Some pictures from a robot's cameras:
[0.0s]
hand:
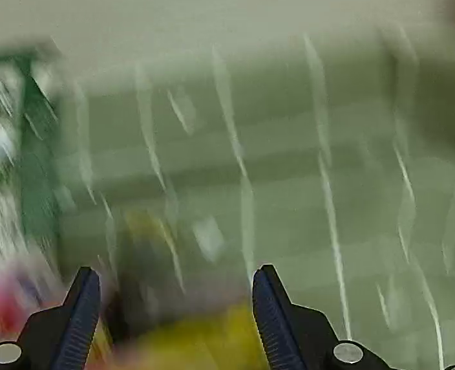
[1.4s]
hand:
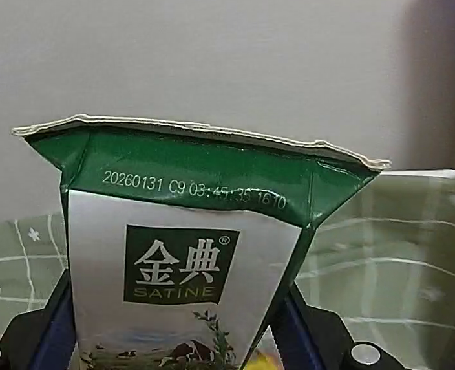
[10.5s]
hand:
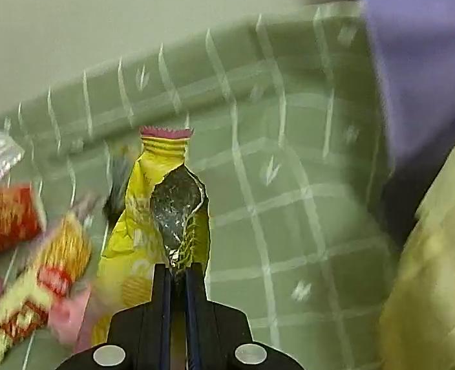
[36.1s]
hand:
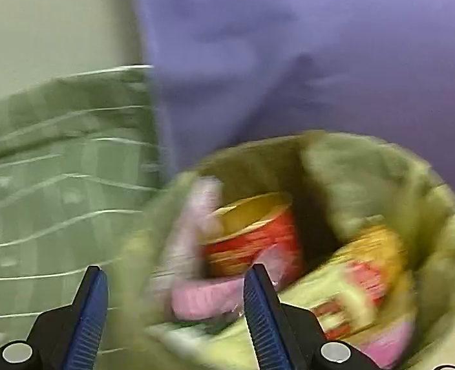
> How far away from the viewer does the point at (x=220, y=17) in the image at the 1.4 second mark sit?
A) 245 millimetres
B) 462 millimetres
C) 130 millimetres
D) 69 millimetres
A) 245 millimetres
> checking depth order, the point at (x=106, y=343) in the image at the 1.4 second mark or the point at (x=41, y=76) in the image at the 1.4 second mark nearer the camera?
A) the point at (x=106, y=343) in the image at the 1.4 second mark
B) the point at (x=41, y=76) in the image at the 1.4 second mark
A) the point at (x=106, y=343) in the image at the 1.4 second mark
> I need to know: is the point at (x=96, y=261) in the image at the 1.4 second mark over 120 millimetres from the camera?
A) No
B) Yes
A) No
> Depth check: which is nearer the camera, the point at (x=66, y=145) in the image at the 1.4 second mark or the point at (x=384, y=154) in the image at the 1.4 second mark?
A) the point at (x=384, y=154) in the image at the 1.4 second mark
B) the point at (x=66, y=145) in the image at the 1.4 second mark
B) the point at (x=66, y=145) in the image at the 1.4 second mark
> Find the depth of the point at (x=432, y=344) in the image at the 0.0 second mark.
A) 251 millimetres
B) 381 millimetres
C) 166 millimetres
C) 166 millimetres
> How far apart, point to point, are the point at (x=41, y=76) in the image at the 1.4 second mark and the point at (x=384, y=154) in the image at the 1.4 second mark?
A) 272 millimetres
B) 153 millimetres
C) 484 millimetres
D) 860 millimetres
A) 272 millimetres
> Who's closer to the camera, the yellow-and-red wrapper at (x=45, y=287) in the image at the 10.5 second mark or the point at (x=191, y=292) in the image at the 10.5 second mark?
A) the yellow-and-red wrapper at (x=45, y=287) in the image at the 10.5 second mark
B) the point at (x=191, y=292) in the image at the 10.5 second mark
B) the point at (x=191, y=292) in the image at the 10.5 second mark
